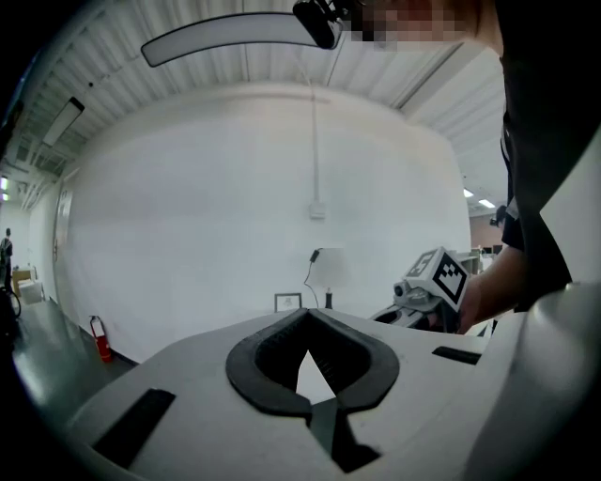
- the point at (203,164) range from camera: 30.2 in
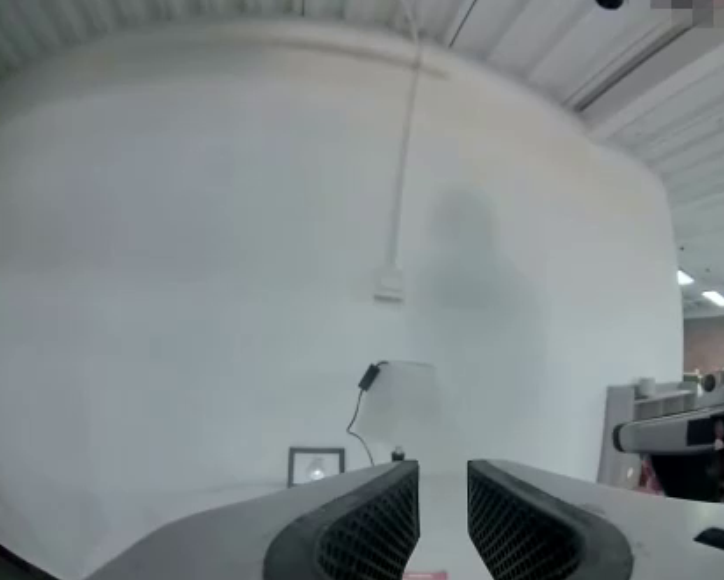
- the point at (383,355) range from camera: 29.5 in
